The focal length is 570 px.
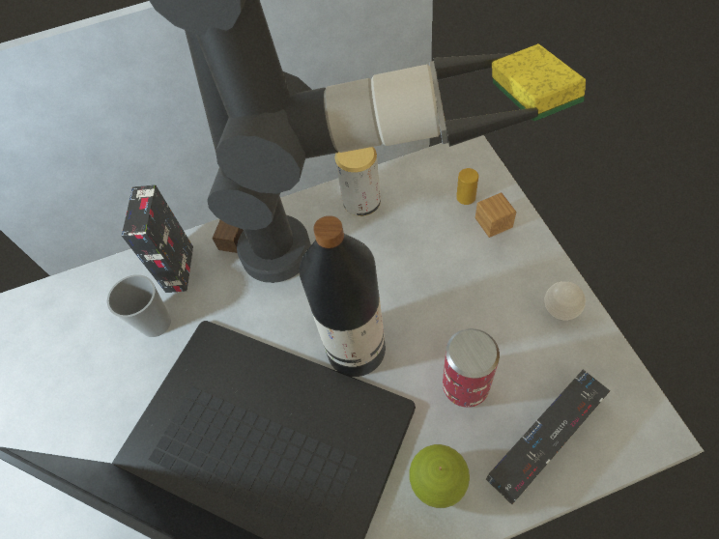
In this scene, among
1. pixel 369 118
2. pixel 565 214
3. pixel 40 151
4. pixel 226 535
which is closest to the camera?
pixel 369 118

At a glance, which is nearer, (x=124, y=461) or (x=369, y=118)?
(x=369, y=118)

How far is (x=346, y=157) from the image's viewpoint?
2.895 ft

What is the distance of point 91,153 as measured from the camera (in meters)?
1.089

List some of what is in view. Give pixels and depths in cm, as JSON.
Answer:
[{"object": "box", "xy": [158, 239], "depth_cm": 82.4}, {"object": "laptop", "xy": [244, 454], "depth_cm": 76.6}, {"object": "cube", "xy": [495, 214], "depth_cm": 89.5}, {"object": "block", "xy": [226, 237], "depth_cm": 92.7}]

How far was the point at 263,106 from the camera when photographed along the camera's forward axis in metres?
0.566

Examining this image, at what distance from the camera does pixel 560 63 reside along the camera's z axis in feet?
1.835

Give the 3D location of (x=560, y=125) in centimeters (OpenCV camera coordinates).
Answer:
(72.3, -52.1, 202.5)

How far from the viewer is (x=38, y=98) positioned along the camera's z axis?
964 millimetres

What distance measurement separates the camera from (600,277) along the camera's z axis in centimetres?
169.0

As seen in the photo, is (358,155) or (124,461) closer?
(124,461)

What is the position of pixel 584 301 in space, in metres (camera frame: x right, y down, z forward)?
(0.322, 0.046, 0.806)

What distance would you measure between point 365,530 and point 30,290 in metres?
0.676

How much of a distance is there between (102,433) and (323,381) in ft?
1.058

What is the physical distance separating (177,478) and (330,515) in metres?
0.213

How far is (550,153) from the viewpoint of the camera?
1.960m

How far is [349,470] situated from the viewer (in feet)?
2.434

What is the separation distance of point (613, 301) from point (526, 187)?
1.572 ft
